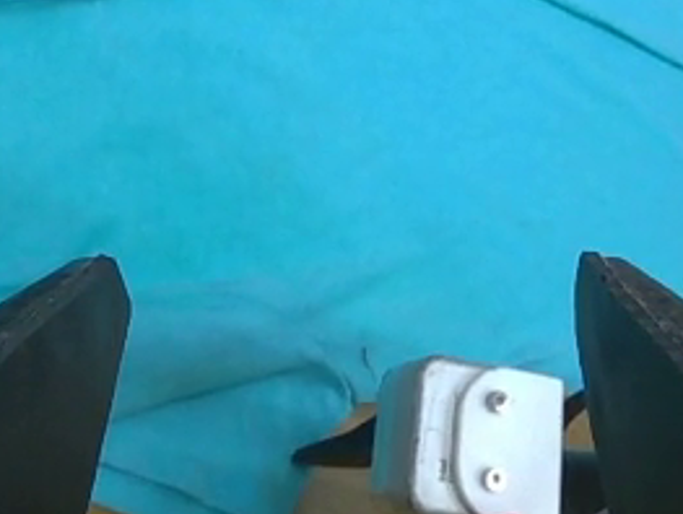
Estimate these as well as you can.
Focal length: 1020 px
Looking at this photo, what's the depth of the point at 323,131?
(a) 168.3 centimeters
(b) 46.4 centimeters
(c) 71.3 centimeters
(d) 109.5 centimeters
b
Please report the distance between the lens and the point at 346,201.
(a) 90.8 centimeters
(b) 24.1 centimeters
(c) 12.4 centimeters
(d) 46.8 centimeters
d
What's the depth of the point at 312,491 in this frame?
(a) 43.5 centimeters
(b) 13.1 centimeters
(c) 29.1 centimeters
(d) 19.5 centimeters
a
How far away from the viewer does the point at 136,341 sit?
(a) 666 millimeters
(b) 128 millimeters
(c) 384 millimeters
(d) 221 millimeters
c
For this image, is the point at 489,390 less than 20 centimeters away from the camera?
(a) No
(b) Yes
a
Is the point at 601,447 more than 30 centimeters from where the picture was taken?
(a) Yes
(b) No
b
